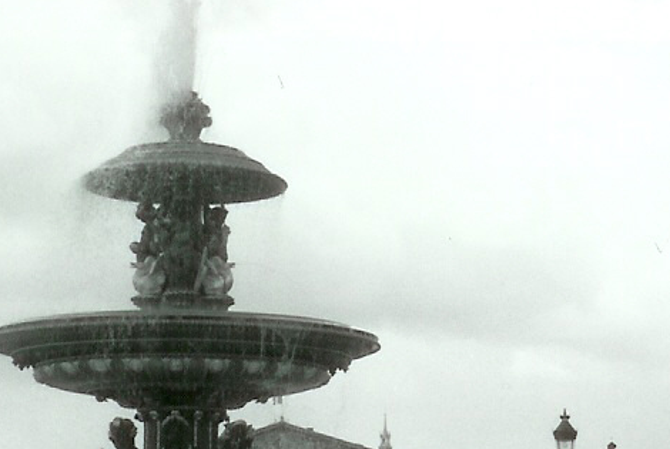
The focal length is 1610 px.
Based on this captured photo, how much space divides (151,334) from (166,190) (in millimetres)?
2766

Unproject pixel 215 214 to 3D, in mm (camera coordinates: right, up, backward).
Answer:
(-1608, 132, -21700)

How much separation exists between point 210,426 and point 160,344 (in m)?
2.21

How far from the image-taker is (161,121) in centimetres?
2247

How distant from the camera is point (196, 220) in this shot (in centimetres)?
2138

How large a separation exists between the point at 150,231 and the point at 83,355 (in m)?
2.46

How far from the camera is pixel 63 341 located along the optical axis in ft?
63.4

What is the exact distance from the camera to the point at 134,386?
20.3 meters

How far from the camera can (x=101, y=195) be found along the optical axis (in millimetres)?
21455

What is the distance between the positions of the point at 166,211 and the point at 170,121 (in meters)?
1.54

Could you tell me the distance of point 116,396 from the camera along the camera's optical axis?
21153mm

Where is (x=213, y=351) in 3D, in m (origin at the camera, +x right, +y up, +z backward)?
(-1.47, -1.53, -19.29)

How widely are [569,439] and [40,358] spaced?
1106cm

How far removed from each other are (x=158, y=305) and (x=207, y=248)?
122 cm

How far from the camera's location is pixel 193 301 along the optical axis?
2096 cm

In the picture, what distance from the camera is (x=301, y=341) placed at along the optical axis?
764 inches

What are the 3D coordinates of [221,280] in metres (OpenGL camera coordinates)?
(-1.49, -0.73, -21.13)

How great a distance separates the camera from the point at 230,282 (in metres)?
21.2
